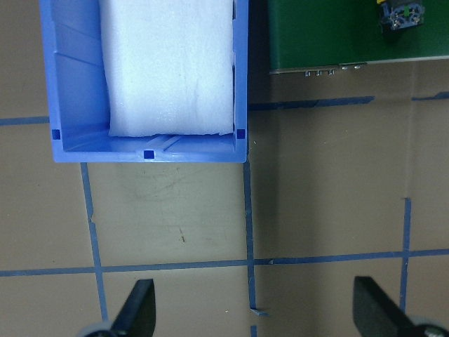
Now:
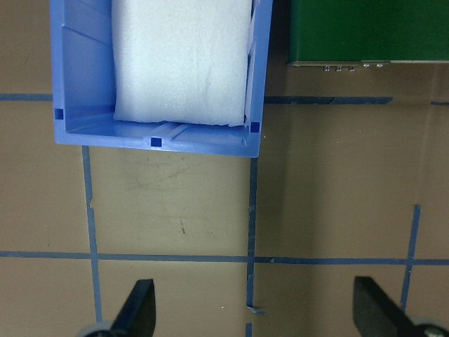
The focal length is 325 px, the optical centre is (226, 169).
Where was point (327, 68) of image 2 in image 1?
[307, 73]
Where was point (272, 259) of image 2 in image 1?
[271, 260]
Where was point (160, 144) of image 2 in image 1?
[153, 156]
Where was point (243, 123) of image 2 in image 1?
[232, 131]
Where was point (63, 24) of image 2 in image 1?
[55, 50]
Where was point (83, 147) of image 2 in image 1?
[82, 164]
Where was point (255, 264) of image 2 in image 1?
[255, 266]
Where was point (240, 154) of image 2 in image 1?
[230, 160]
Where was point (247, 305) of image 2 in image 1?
[250, 307]
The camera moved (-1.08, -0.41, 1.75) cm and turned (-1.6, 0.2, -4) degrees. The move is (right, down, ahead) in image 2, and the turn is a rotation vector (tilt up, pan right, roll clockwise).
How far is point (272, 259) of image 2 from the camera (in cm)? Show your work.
Same point in image 1: (271, 260)
Lens distortion: small
With the camera's turn undone = (271, 260) rotated by (1.6, -0.2, 4) degrees = (263, 253)
Parallax in x = 263 − 272 = -9 px, too small to triangulate
Depth by eye ≈ 49.8 cm
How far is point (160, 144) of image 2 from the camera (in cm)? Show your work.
Same point in image 1: (153, 156)
Lens distortion: small
With the camera's turn undone = (153, 156) rotated by (1.6, -0.2, 4) degrees = (153, 142)
Parallax in x = 153 − 160 = -7 px, too small to triangulate
Depth by eye ≈ 31.8 cm
